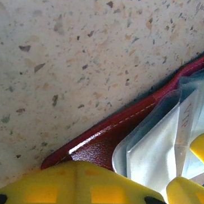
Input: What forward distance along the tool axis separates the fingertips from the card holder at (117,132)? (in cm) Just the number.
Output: 1.1
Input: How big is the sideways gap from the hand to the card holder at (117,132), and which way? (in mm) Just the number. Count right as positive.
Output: 19
